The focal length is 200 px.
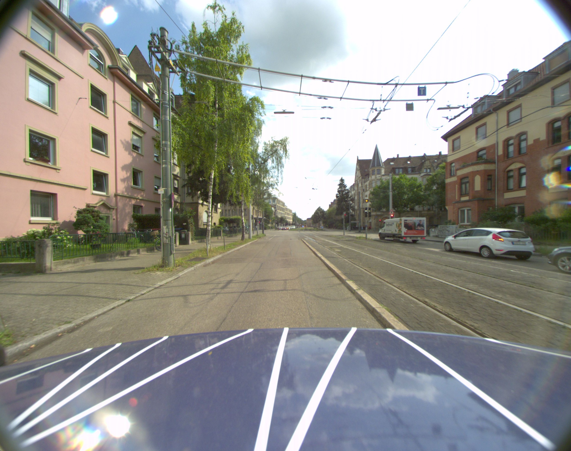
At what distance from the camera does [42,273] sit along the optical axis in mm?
6207

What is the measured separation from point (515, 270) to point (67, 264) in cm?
1544

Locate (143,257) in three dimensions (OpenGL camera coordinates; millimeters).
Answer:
(-7150, -1505, -10004)

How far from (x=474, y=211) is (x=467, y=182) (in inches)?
148

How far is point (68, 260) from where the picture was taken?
24.9 ft

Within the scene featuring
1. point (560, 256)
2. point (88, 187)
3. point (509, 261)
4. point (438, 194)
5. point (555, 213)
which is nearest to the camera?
point (560, 256)

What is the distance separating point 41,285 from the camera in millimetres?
5511

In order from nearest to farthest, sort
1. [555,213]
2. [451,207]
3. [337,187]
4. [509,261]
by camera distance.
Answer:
[509,261] → [555,213] → [451,207] → [337,187]

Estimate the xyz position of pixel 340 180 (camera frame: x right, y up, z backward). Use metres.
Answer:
(21.10, 18.69, -78.58)

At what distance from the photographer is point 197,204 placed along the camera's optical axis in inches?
1017

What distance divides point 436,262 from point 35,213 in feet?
67.7

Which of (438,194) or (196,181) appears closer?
(196,181)

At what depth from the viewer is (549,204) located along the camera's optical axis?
18.0m

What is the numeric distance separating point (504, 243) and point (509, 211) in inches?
651

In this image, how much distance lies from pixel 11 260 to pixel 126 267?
447 centimetres

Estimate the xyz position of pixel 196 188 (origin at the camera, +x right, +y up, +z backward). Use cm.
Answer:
(-951, 410, -2112)

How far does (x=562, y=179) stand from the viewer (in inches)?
675

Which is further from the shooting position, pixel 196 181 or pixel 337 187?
pixel 337 187

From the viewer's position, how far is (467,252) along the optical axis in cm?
1083

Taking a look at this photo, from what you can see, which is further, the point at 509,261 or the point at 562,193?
the point at 562,193

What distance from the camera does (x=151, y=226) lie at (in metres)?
16.0

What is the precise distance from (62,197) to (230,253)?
10.6 m

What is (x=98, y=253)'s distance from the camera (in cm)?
978
